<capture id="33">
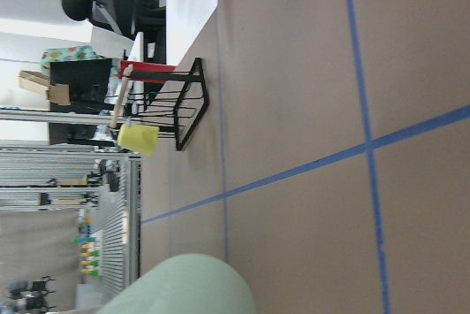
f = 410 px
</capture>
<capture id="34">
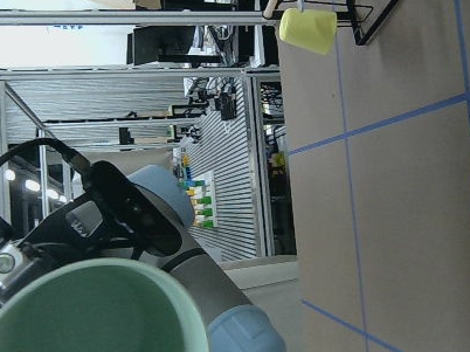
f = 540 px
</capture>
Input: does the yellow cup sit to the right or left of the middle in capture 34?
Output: Right
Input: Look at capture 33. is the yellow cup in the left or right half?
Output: Left
